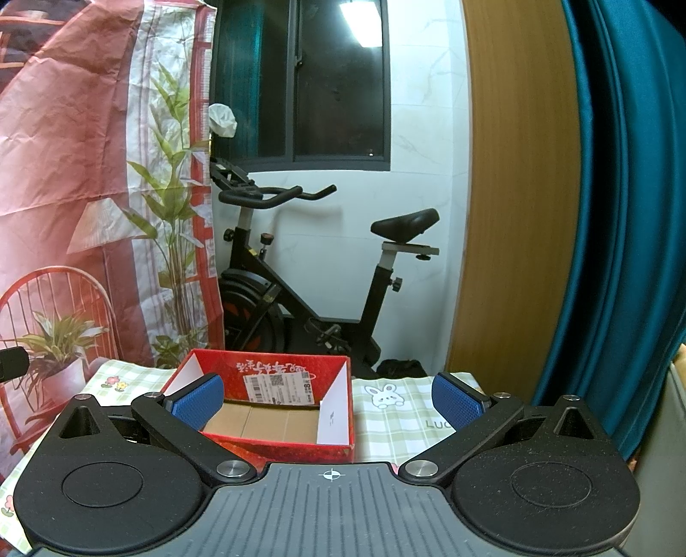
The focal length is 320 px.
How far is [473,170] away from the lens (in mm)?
663

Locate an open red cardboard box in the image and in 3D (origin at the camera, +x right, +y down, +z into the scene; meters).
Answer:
(275,411), at (-0.108, 0.227, 0.614)

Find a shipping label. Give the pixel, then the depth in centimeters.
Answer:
[277,386], 60.6 centimeters

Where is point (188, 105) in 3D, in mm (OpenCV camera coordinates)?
(-487, -674, 883)

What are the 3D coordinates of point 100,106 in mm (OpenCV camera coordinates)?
(-599, -507, 564)

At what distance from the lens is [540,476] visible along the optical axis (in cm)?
4.6

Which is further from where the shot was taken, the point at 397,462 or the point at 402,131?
the point at 402,131

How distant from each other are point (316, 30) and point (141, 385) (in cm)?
178.2

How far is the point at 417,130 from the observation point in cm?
119.8

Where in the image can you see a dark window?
(300, 82)

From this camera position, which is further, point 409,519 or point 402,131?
point 402,131

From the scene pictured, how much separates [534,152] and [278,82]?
1.410 metres

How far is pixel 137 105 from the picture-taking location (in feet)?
2.246

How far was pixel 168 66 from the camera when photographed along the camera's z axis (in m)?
0.737

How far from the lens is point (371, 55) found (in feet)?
4.055

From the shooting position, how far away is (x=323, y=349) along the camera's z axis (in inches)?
54.27

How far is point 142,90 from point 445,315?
1390 mm

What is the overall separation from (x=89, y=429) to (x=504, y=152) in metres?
0.831

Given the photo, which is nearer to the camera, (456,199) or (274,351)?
(456,199)

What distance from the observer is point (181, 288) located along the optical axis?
1.036m

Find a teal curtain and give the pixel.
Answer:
[622, 214]

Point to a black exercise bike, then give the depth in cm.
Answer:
[283, 293], 130.3 cm

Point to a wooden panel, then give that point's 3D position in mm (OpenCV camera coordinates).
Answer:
(519, 193), at (458, -255, 639)
